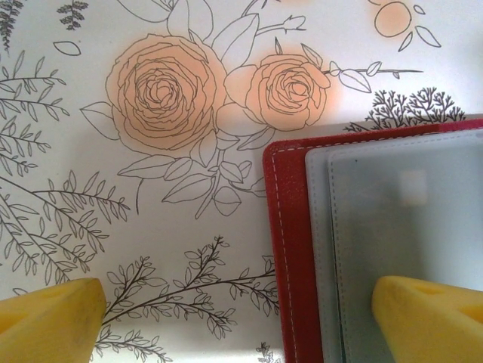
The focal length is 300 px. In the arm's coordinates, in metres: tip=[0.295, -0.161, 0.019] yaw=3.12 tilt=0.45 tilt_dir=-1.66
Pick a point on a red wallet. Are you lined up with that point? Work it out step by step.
Red wallet: pixel (284, 156)
Where the gripper would land: (248, 282)
Gap right in the picture ≈ 0.011 m
Gap up in the picture ≈ 0.042 m
Picture right, in the arm's axes = (cos(yaw), sin(yaw)) = (cos(3.12), sin(3.12)) = (-1.000, 0.022)
Picture up, in the arm's axes = (-sin(yaw), cos(yaw)) = (-0.022, -1.000)
Move = gap right · picture right + gap up · picture up = 0.011 · (-1.000, 0.022) + 0.042 · (-0.022, -1.000) = (-0.012, -0.042) m
Target = tip + move = (0.295, -0.161) + (-0.012, -0.042) = (0.283, -0.203) m
Distance to move = √((-0.012)² + (-0.042)²) = 0.044 m
Lined up (within 0.02 m)? 0.044 ≥ 0.02, so no
